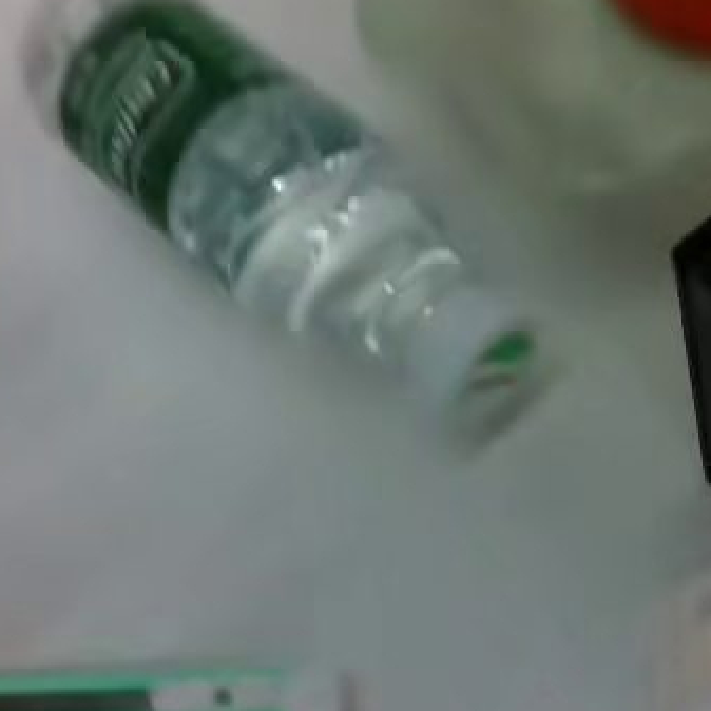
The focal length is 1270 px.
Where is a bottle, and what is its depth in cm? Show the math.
Position in the image: (271, 222)
Edges: (217, 280), (357, 119)
Size in pixels = √((357 − 217)² + (280 − 119)²) = 213 px
Real size ≈ 5.8 cm
Depth = focal length × real size / size in pixels = 1270 × 5.8 / 213 = 34.6 cm
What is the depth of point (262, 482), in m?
0.349
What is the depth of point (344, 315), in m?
0.334
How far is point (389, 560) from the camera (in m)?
0.330
